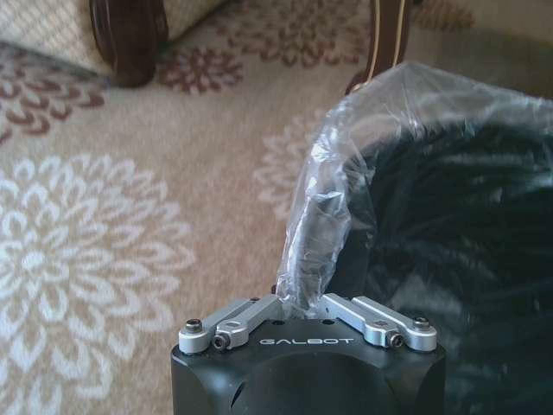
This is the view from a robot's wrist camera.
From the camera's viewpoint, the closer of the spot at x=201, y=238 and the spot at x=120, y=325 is the spot at x=120, y=325.
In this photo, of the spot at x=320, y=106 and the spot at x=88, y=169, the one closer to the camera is the spot at x=88, y=169.
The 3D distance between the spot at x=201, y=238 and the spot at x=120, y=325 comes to 163 mm.
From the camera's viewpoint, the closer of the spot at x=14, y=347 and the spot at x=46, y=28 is the spot at x=14, y=347.
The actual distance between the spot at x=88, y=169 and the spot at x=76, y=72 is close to 329 mm.
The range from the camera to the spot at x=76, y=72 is 774 mm.
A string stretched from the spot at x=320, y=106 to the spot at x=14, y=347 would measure 675 mm.
